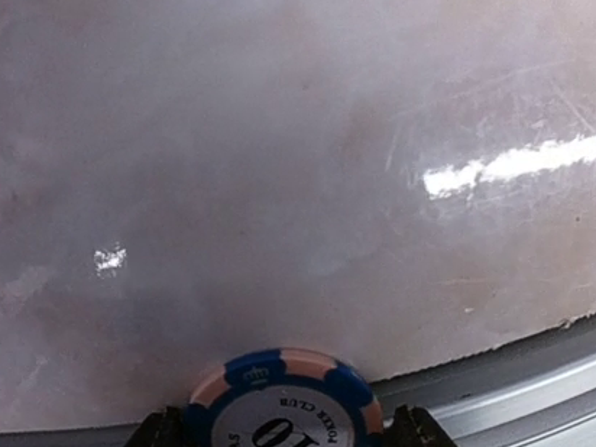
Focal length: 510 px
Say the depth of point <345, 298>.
0.090 metres.
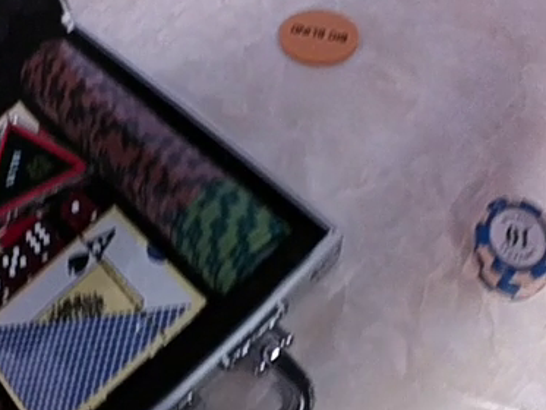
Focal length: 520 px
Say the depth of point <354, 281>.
0.232 metres.
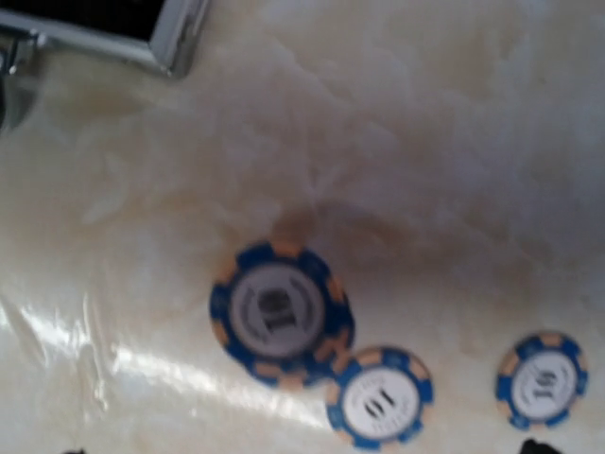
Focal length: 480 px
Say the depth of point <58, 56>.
0.158 metres.
